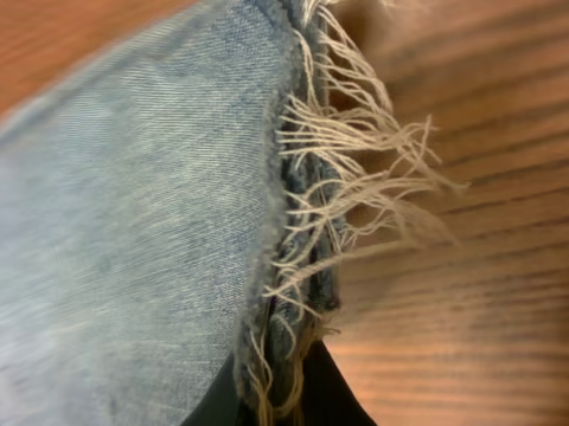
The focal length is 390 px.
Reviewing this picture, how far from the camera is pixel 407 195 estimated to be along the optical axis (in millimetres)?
145

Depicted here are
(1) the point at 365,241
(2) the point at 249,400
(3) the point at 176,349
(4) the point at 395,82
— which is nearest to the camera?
(2) the point at 249,400

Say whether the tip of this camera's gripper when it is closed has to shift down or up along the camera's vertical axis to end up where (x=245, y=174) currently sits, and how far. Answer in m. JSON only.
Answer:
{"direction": "up", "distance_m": 0.050}

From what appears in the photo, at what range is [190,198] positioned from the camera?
17.0 cm

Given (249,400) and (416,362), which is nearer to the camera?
(249,400)

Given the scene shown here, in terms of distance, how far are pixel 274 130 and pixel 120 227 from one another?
0.309 ft

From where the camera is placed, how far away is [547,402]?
0.160 m

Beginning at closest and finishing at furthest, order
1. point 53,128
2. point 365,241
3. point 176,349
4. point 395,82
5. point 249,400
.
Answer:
point 249,400 → point 395,82 → point 365,241 → point 53,128 → point 176,349

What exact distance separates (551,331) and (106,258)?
20.2 cm

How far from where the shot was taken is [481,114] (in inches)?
5.17

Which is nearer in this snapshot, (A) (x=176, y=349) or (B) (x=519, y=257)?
(B) (x=519, y=257)

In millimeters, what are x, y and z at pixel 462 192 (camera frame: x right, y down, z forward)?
(65, -8, 141)

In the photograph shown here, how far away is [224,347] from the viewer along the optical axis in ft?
0.619

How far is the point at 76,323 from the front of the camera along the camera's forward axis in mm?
218

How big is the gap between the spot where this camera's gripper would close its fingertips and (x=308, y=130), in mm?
81

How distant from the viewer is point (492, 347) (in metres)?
0.159

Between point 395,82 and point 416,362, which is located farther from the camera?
point 416,362

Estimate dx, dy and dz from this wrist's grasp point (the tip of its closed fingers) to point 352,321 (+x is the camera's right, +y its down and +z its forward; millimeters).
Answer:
(32, 14, 78)

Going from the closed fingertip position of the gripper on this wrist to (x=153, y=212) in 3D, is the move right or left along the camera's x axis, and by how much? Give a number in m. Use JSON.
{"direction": "left", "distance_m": 0.059}

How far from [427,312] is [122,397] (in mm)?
177

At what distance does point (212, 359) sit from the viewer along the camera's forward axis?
19.3cm

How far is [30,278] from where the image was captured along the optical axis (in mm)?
218

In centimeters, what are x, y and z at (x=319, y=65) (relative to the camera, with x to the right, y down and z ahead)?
(1.2, -5.2, 13.6)

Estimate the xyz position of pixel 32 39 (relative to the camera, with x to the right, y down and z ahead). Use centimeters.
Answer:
(-11.3, -7.8, 16.9)

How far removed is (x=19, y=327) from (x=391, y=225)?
0.232m

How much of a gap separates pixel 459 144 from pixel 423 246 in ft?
0.135

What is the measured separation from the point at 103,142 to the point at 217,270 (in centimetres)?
7.8
